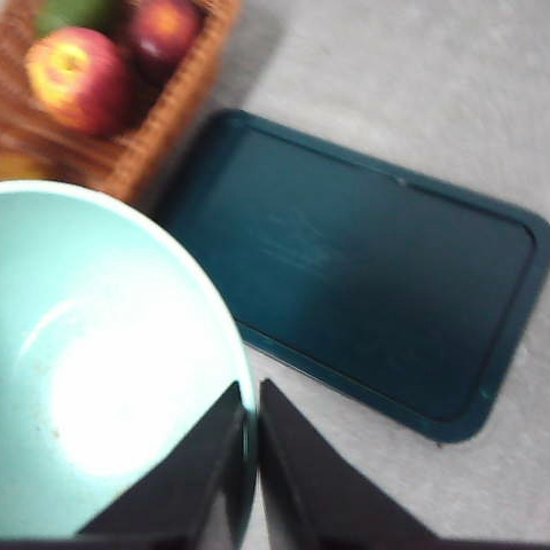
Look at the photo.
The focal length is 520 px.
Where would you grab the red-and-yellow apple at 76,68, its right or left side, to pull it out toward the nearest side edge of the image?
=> Left
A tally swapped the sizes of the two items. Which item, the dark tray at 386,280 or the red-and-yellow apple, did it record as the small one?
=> The dark tray
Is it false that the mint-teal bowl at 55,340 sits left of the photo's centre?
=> No
